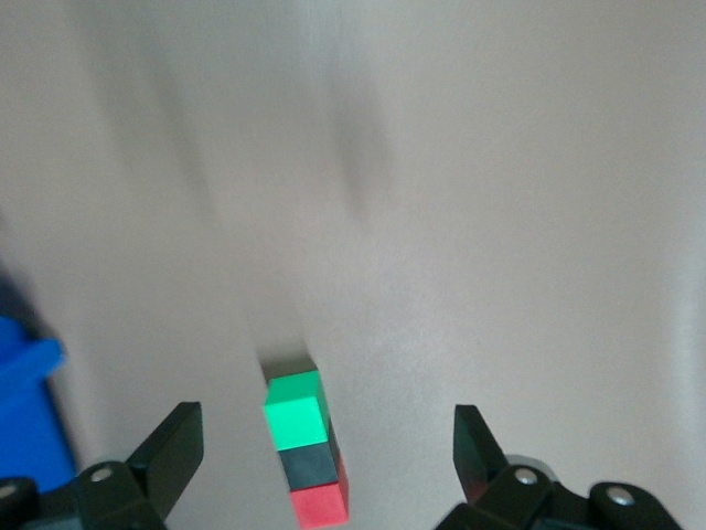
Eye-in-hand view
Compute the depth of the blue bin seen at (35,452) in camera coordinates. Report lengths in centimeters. 25.7 centimeters
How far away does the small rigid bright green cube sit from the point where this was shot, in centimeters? 25.9 centimeters
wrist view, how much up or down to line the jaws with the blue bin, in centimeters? Down by 5.6 centimeters
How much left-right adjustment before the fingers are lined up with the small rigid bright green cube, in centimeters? Left by 2.7 centimeters
